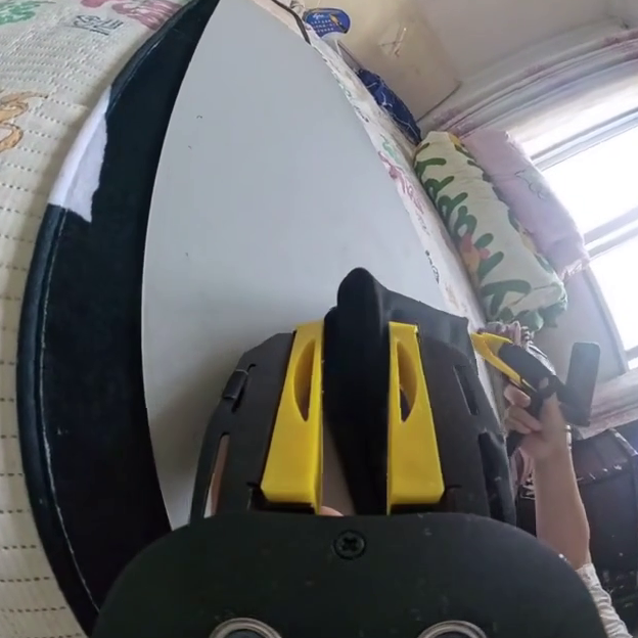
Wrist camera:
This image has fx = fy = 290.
### If I'm looking through this camera, how far away is the point at (423, 171)? (Unit: centimetres) No need to be exact. Answer in a sentence.
It's 131 cm away.

### Please tell me the depth of the point at (612, 284) as seen from the camera. (Unit: centimetres) No need to be exact. Tell me briefly.
Estimated at 127 cm.

### So how far away from us is the point at (541, 186) in this picture? (Unit: centimetres) No need to be exact. Answer in a sentence.
It's 104 cm away.

### Tell me which of the point at (189, 486) and the point at (473, 244) is more distant from the lens. Answer in a sentence.
The point at (473, 244) is further away.

### camera to the point at (165, 366) distance pls
(Unit: centimetres) No need to be exact. Answer in a sentence.
I'd say 13 cm.

### Measure the straight-line distance from the point at (461, 190) to the point at (165, 366). (Unit: centimetres) No need to be exact. Tell me briefly.
~140 cm

### How far is the point at (473, 244) from the point at (189, 486)? (Unit: centimetres) No need to be exact. Tell me briefly.
About 127 cm.

